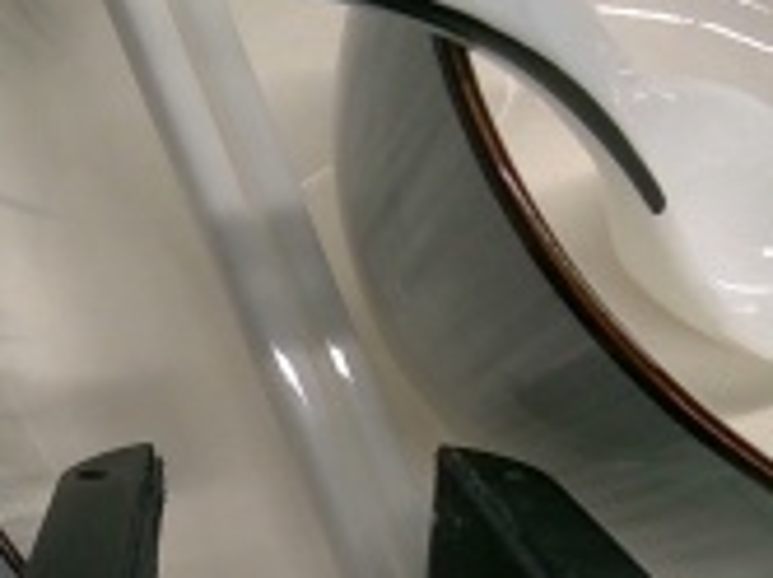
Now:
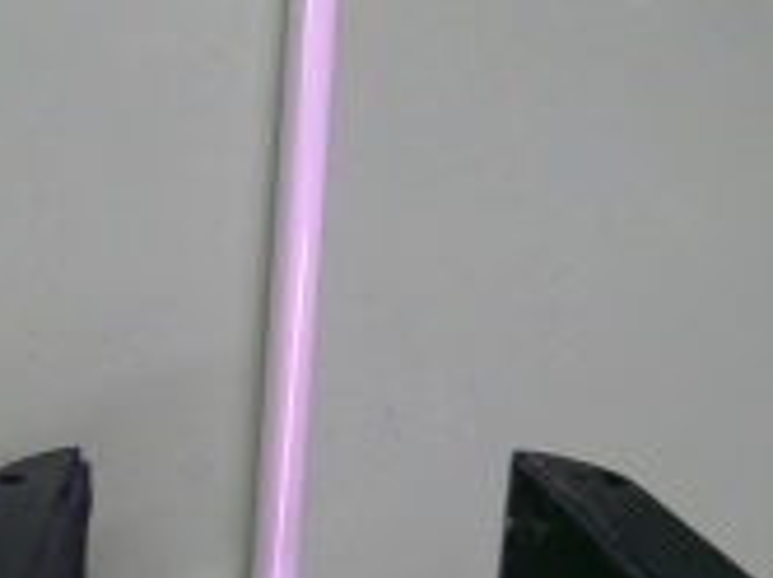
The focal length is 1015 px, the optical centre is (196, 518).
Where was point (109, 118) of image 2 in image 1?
out of view
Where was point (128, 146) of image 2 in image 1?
out of view
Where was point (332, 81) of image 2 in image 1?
out of view
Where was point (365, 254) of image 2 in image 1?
out of view
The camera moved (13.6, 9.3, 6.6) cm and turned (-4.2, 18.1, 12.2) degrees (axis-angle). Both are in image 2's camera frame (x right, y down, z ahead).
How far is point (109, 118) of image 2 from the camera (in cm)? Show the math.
Match in image 1: out of view, so can't triangulate
Depth by eye ≈ 14.8 cm
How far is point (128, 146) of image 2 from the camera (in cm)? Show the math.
Match in image 1: out of view, so can't triangulate
Depth by eye ≈ 14.8 cm
